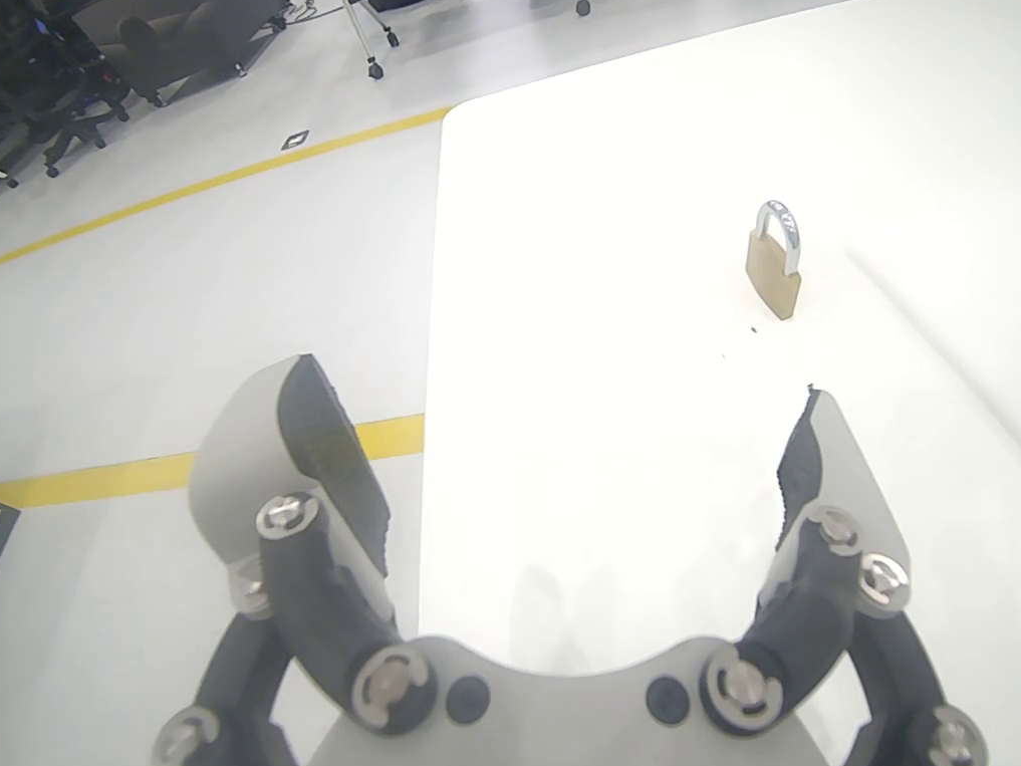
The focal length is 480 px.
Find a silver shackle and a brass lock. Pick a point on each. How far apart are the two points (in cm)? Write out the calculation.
Silver shackle: at (771, 207), depth ≈ 24.9 cm
Brass lock: at (771, 266), depth ≈ 26.7 cm
Difference across the image ≈ 2.8 cm
Depth difference = 26.7 - 24.9 = 1.8 cm
Total distance = sqrt(difference across the image^2 + depth difference^2) = sqrt(2.8^2 + 1.8^2) = 3.3 cm
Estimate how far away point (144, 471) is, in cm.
137.9
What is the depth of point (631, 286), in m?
0.314
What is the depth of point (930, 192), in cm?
30.3
